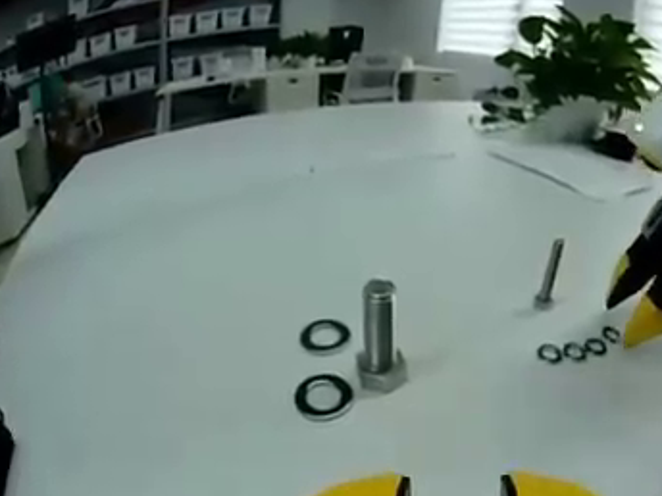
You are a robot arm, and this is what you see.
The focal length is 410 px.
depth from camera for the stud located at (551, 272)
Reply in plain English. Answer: I'd estimate 28.8 centimetres.
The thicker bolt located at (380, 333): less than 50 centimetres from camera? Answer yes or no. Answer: Yes.
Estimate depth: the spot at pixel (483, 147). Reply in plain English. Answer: Maybe 74.7 centimetres.
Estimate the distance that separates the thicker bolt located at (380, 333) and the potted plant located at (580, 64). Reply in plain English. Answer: About 91.1 centimetres apart.
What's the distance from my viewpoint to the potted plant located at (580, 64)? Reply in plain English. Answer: That's 76.8 centimetres.
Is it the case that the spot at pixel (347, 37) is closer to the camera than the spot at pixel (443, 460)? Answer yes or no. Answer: No.
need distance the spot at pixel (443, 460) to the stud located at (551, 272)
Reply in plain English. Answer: Around 18.0 centimetres.
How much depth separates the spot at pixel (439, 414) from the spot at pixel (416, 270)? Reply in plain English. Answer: Something like 14.1 centimetres.
